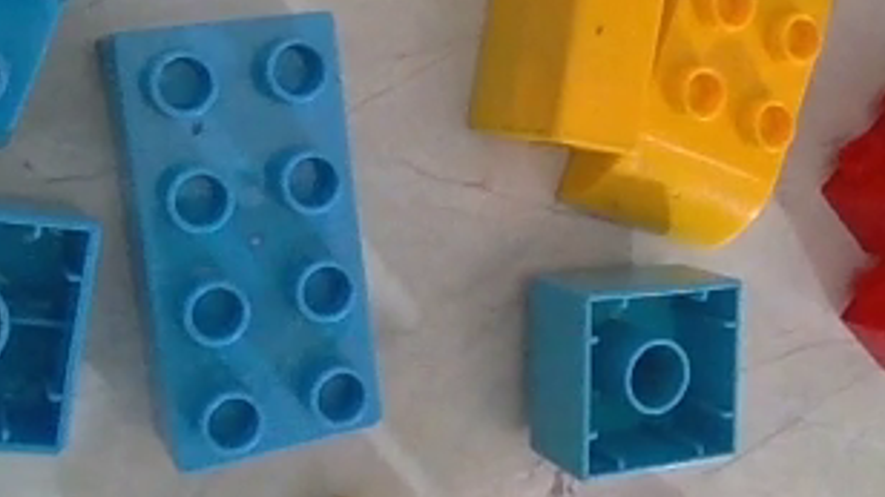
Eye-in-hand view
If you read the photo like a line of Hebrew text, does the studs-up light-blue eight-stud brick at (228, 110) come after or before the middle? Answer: After.
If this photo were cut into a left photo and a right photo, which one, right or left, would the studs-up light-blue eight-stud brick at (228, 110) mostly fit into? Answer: Left.
